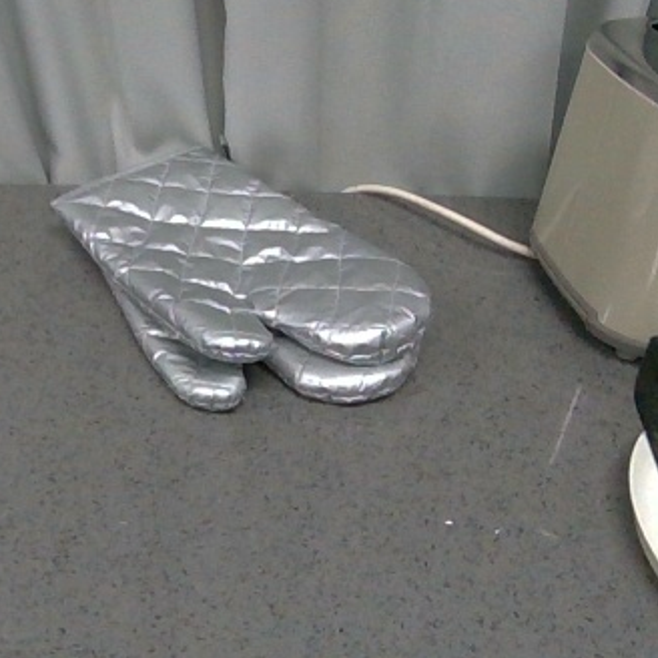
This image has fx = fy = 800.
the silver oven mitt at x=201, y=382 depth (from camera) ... 47.1 centimeters.
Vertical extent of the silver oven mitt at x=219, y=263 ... 4.7 centimeters.
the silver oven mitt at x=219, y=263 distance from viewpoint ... 54.6 centimeters.
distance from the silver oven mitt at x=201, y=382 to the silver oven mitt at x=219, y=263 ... 10.0 centimeters.
